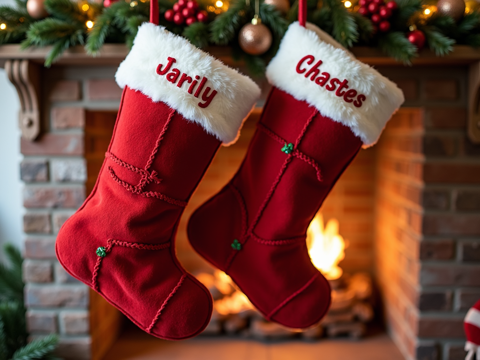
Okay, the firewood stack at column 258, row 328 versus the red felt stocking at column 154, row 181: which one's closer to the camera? The red felt stocking
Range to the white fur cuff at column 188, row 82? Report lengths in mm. 914 millimeters
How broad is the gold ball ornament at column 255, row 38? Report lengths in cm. 6.0 centimeters
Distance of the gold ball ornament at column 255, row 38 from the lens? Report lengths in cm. 111.3 centimeters
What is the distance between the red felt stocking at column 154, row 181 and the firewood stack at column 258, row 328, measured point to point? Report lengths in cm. 67.9 centimeters
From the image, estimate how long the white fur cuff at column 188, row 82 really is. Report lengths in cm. 20.0 centimeters
